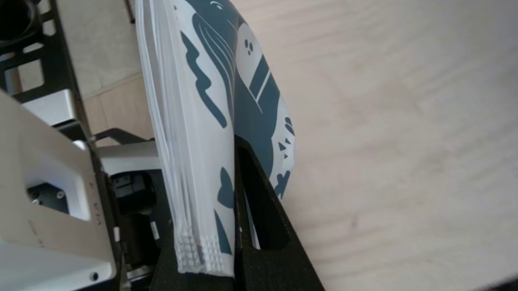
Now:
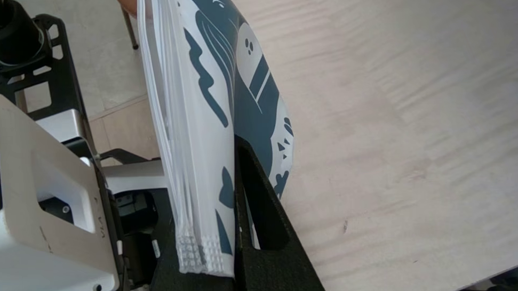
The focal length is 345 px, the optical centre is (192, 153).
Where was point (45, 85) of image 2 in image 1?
[36, 63]
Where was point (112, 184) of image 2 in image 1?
[108, 165]
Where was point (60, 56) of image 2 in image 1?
[51, 32]
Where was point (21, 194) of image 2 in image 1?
[7, 187]
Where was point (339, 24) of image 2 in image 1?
[352, 0]
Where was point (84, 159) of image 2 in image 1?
[78, 143]
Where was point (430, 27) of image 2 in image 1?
[454, 4]
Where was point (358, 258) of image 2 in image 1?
[367, 257]
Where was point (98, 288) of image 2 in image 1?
[94, 276]
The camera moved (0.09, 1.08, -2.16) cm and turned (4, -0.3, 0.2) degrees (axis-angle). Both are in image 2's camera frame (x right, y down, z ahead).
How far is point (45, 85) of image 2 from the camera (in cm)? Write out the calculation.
Same point in image 1: (36, 63)
Lens distortion: small
With the camera's turn undone = (36, 63) rotated by (-4, 0.3, -0.2) degrees = (40, 89)
Disparity in x = 40 − 45 = -5 px, too small to triangulate
Estimated depth ≈ 59.5 cm
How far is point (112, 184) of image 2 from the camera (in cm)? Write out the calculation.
Same point in image 1: (108, 165)
Lens distortion: small
With the camera's turn undone = (108, 165) rotated by (-4, 0.3, -0.2) degrees = (110, 189)
Disparity in y = 189 − 184 = 5 px, too small to triangulate
Estimated depth ≈ 87.5 cm
